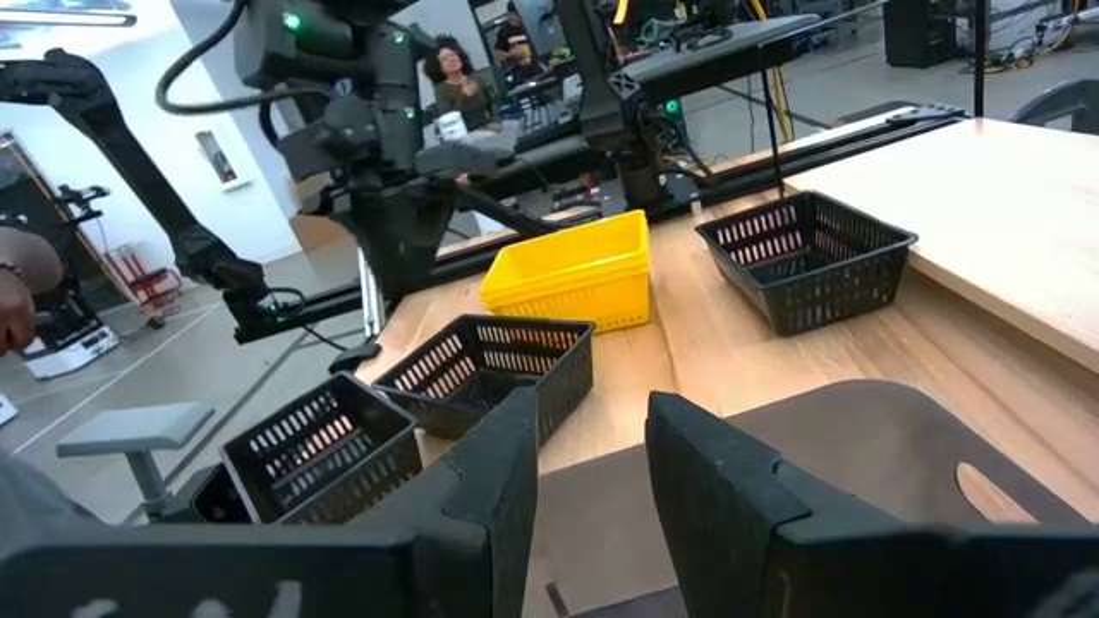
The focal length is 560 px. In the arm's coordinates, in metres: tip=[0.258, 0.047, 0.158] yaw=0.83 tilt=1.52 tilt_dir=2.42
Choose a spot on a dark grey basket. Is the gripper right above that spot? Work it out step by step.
Dark grey basket: at (835, 289)
Where the gripper would land: below the image
Offset right in the image ~ 0.159 m
Offset up in the image ~ 0.272 m
Image right, in the arm's axes = (cos(yaw), sin(yaw)) = (cos(0.83), sin(0.83)) = (0.675, 0.738)
Image up, in the arm's axes = (-sin(yaw), cos(yaw)) = (-0.738, 0.675)
Move = offset right * image right + offset up * image up = 0.159 * (0.675, 0.738) + 0.272 * (-0.738, 0.675) = (-0.093, 0.301) m
Goal = tip + move = (0.258, 0.047) + (-0.093, 0.301) = (0.165, 0.348) m
Distance to move = sqrt((-0.093)**2 + 0.301**2) = 0.315 m
Lined up (within 0.02 m)? 0.315 >= 0.02, so no
